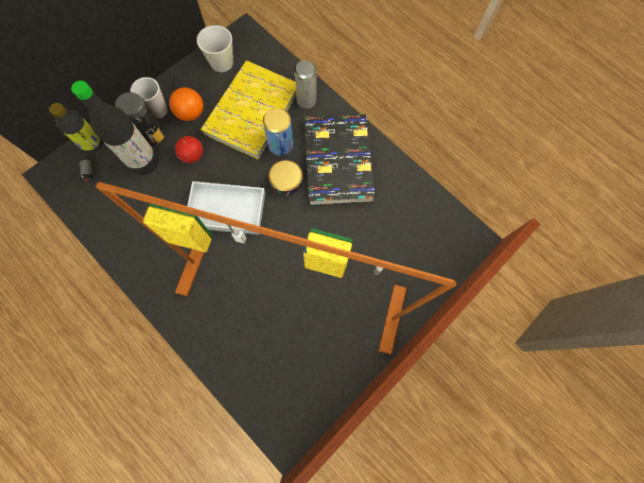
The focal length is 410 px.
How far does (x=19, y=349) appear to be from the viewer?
5.849 feet

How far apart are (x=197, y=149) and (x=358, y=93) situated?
1.345m

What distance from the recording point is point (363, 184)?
1.039 meters

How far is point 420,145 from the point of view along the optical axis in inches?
81.84

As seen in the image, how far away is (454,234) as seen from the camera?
1.036 meters

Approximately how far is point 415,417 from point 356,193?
3.729ft

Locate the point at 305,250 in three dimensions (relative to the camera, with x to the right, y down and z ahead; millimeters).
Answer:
(-23, 12, 583)

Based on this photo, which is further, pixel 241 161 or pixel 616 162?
pixel 616 162

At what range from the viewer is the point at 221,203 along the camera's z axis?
104.9 cm

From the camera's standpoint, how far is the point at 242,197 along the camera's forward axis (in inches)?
41.51

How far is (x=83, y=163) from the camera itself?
3.447 feet

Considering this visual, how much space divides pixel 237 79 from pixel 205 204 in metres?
0.361

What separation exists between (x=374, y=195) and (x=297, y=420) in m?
0.552

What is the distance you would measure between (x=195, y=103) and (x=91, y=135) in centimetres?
26.5

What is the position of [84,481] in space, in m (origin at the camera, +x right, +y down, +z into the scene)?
(-0.924, 0.934, 1.645)

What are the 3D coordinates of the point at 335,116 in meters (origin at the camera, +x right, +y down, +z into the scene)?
(0.035, -0.330, 1.093)

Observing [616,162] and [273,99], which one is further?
[616,162]

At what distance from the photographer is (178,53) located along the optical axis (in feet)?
5.162

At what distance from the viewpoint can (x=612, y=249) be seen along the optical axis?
1.935 meters

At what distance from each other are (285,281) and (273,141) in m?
0.343
